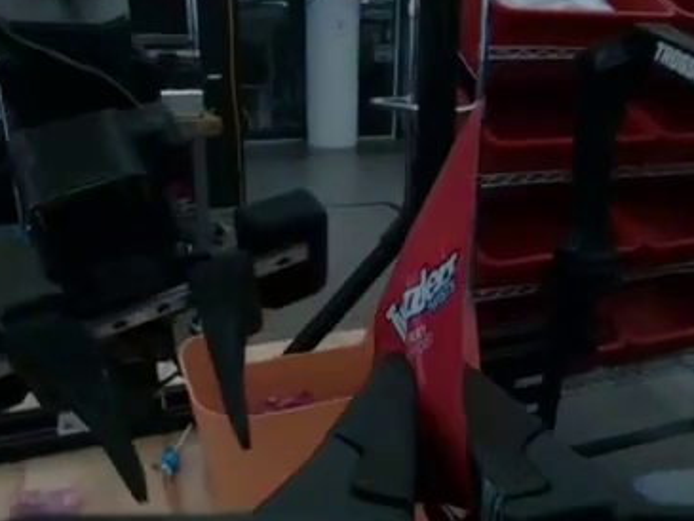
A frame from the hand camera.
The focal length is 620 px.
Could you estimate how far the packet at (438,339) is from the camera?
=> 9.1 centimeters
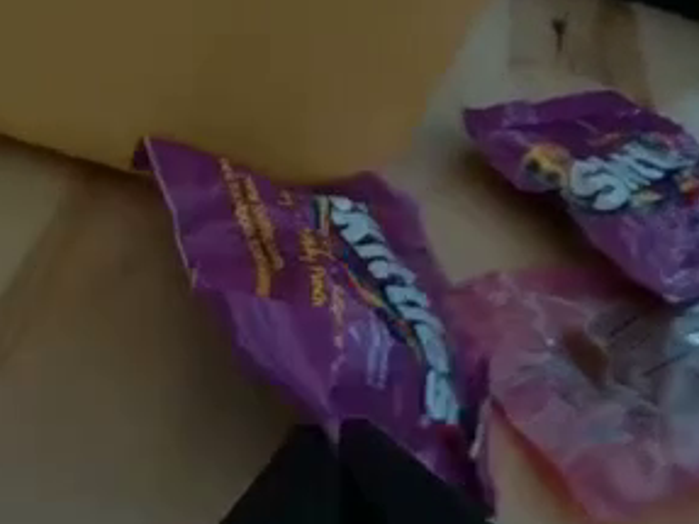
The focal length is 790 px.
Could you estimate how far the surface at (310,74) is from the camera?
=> 13.6 centimeters
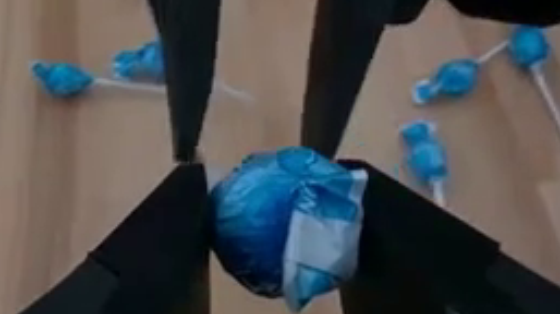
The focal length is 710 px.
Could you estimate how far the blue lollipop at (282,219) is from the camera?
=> 8.9 centimeters
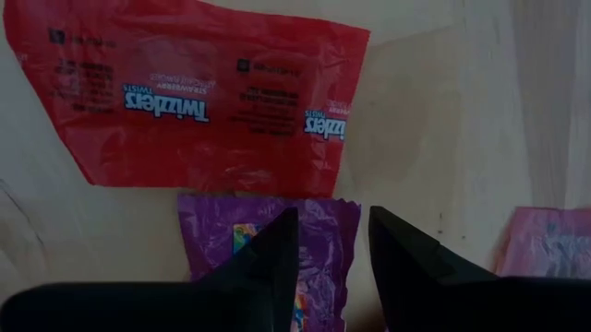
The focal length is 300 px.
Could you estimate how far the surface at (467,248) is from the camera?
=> 13.9 centimeters
